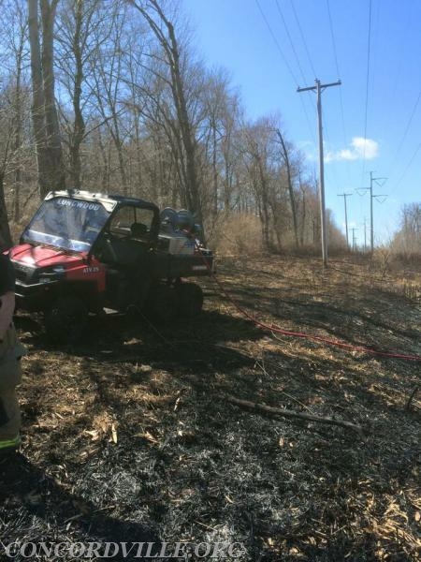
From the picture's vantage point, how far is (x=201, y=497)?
309cm

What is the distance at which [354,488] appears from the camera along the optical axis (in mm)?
3373

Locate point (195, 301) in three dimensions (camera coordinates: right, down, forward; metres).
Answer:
(-0.28, 0.37, 8.48)

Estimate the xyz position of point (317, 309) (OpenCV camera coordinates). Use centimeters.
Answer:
(237, 63, 1030)

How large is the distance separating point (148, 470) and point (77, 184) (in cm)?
1900

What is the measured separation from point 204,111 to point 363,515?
3332 centimetres

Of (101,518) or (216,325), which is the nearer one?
(101,518)

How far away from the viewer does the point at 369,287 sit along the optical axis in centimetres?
1526

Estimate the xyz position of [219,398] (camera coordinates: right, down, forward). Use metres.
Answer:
(0.09, 1.16, 4.61)

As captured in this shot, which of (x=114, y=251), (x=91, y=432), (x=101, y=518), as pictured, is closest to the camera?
(x=101, y=518)

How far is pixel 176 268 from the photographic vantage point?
8.02 m

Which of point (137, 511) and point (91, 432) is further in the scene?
point (91, 432)

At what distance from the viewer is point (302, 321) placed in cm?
884

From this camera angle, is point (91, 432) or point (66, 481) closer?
point (66, 481)

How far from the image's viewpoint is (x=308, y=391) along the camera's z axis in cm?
516

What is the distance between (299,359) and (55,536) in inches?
168

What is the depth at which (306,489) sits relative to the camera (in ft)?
10.8

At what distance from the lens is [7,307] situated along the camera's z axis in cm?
312

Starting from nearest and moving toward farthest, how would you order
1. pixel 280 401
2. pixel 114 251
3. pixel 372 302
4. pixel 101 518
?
pixel 101 518 → pixel 280 401 → pixel 114 251 → pixel 372 302

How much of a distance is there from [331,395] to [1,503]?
11.3ft

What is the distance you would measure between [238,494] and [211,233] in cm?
2528

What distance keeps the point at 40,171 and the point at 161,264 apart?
6887 millimetres

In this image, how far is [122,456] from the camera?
3486mm
